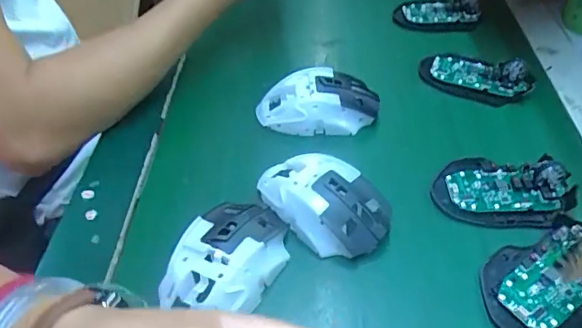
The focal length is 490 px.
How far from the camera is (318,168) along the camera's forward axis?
1.301 feet

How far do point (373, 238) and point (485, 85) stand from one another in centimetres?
23.6

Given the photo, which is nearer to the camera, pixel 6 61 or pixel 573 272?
pixel 573 272

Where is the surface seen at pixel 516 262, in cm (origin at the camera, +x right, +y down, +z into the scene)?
(16.8, 7.4, 35.6)

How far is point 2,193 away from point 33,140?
9.06 inches

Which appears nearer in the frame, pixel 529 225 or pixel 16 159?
pixel 529 225

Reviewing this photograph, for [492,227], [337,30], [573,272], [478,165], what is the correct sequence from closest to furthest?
1. [573,272]
2. [492,227]
3. [478,165]
4. [337,30]

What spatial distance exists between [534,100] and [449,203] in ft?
0.58

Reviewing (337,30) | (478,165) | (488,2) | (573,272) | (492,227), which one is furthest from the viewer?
(337,30)

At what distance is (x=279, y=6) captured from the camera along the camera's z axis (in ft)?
2.06

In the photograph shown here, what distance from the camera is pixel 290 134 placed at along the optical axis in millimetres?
469

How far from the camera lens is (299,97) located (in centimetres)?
46.1

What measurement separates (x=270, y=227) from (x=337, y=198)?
5.5 centimetres

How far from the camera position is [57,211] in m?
0.63

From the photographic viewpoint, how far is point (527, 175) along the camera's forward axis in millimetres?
402

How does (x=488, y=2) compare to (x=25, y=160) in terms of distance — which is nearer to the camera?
(x=25, y=160)

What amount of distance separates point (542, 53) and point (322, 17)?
0.30m

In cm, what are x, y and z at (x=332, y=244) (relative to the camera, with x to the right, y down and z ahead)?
(3.1, 6.1, 37.1)

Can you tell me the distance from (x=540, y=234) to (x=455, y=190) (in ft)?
0.24

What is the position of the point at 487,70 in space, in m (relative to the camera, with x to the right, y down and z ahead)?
(0.209, -0.100, 0.513)

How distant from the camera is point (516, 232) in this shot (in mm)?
378

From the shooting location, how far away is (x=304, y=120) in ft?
1.50

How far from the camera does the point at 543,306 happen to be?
1.072 feet
